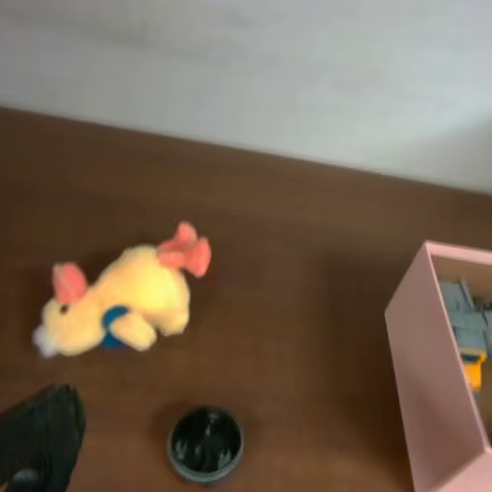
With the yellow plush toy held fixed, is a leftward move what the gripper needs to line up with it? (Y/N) Y
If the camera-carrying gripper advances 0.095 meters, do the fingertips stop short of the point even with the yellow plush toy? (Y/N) Y
